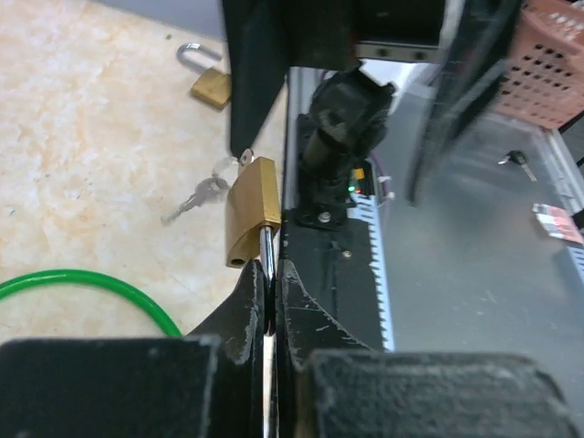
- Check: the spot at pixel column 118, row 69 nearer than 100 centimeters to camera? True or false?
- true
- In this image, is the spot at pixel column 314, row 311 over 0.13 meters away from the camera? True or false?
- false
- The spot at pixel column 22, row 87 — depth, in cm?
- 45 centimeters
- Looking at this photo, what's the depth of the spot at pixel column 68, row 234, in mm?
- 374 millimeters
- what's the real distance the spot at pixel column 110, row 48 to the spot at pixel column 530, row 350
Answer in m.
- 0.68 meters
